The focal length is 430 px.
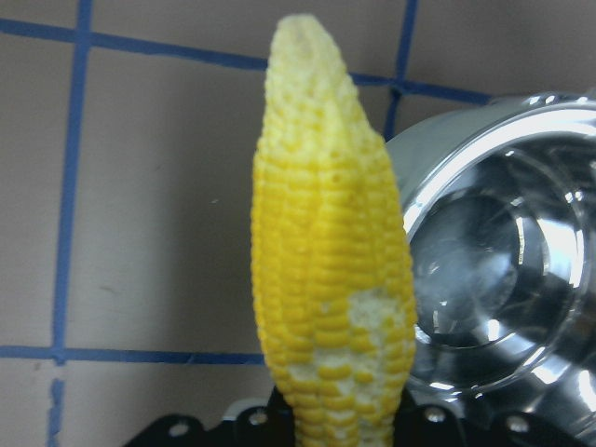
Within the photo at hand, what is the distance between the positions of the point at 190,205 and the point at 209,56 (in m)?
0.116

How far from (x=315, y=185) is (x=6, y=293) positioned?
1.075ft

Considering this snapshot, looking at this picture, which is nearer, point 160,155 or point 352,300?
point 352,300

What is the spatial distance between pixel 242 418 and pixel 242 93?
0.275m

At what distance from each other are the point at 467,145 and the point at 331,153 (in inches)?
5.60

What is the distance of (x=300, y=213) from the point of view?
113 millimetres

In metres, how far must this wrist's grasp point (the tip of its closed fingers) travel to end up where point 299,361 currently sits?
0.049

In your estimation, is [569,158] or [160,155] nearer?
[569,158]

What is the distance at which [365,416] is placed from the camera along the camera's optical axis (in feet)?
0.389

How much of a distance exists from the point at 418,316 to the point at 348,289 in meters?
0.259

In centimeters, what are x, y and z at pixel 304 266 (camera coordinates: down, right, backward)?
(1.2, 0.0, -11.4)

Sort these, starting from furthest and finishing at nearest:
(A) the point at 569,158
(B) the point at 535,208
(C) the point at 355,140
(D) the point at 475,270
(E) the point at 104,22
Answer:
(D) the point at 475,270
(B) the point at 535,208
(E) the point at 104,22
(A) the point at 569,158
(C) the point at 355,140

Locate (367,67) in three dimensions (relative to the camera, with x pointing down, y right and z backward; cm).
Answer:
(-12.7, 5.3, -35.2)

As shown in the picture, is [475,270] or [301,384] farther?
[475,270]

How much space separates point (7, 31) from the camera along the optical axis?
0.307 metres

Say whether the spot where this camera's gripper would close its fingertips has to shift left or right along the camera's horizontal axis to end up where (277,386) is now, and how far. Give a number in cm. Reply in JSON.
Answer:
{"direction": "left", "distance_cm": 1.9}

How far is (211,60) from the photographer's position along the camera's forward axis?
0.332 metres

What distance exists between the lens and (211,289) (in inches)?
14.10

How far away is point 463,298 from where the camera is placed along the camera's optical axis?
0.364 metres

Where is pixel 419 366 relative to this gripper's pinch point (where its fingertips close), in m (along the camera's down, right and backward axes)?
(0.059, 0.084, -0.192)

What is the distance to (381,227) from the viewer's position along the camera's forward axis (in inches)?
4.58

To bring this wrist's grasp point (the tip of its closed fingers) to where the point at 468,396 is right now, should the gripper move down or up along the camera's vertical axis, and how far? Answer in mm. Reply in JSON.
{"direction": "down", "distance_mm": 81}

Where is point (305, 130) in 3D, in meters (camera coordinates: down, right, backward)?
(-0.024, 0.001, -0.113)

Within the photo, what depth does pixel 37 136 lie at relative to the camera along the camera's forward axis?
1.050 ft

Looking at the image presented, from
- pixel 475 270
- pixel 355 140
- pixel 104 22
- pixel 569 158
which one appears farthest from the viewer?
pixel 475 270

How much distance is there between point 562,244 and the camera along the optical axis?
34.1 centimetres

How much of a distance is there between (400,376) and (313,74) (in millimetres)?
88
